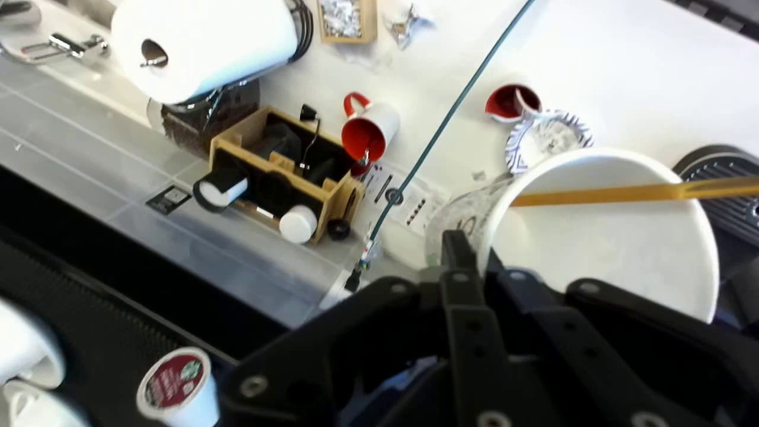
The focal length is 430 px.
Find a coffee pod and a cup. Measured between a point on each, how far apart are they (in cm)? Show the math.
Coffee pod: pixel (178, 386), depth ≈ 30.4 cm
Cup: pixel (372, 125), depth ≈ 84.0 cm
Difference in the image plane ≈ 31.9 cm
Depth difference = 84.0 − 30.4 = 53.6 cm
Distance = √(difference in the image plane² + depth difference²) = √(31.9² + 53.6²) = 62.4 cm
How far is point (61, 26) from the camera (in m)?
1.037
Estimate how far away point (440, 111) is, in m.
0.850
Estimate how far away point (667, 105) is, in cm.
71.4
